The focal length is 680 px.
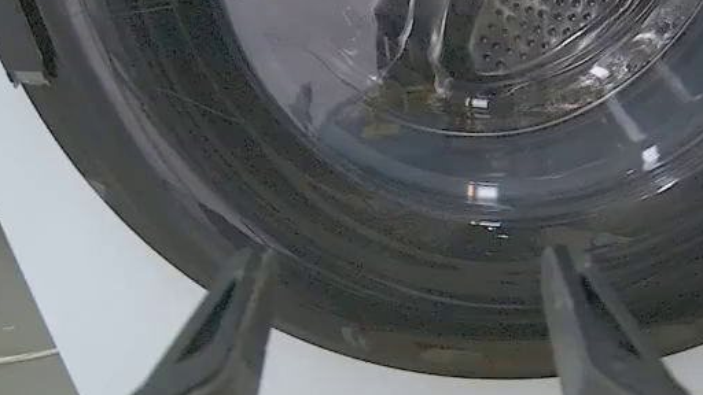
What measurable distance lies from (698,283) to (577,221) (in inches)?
2.98

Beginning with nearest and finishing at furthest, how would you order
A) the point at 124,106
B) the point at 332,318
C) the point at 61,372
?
1. the point at 124,106
2. the point at 332,318
3. the point at 61,372

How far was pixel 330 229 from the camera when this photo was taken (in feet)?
1.228

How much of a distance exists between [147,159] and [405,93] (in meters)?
0.146

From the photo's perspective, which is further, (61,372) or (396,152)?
(61,372)

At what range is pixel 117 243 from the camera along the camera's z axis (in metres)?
0.415

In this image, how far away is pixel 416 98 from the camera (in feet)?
1.294

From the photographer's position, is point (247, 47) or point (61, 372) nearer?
point (247, 47)

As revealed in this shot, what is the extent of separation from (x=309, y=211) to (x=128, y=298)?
14.5cm

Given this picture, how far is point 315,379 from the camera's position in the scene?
470 mm

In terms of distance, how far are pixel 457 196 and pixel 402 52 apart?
0.296 feet

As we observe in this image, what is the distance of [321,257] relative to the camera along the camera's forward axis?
1.232 feet

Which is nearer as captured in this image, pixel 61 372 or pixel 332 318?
pixel 332 318

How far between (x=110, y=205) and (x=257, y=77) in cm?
10.1

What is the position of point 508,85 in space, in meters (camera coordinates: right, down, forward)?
(0.092, -0.066, 0.393)

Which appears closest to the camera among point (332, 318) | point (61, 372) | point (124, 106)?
point (124, 106)

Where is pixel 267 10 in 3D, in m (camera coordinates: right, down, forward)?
(-0.043, -0.096, 0.356)

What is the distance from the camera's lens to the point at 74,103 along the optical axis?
0.331m

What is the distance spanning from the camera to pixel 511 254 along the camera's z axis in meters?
0.376

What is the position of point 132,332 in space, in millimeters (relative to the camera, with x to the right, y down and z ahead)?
(-144, 90, 453)

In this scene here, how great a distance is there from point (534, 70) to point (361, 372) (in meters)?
0.234

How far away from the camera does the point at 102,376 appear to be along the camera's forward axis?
0.477 metres

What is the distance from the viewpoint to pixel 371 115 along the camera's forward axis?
1.290 ft
